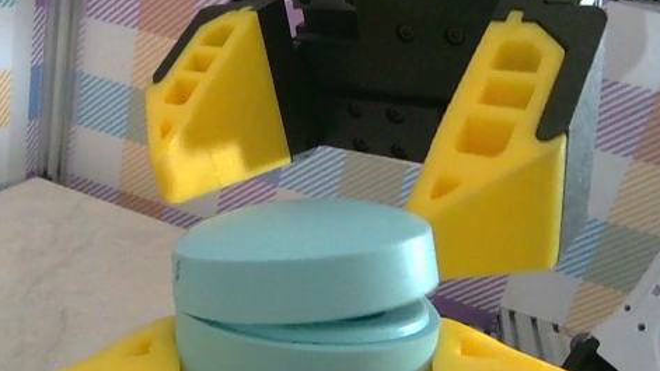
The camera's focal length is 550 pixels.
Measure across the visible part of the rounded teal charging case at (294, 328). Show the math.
True size ≈ 3.5 cm
Edges: (177, 333), (439, 323)
Size in pixels = √((439 − 177)² + (333 − 323)²) = 262 px
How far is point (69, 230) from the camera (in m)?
0.724
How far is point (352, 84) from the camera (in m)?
0.194
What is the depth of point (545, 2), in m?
0.131
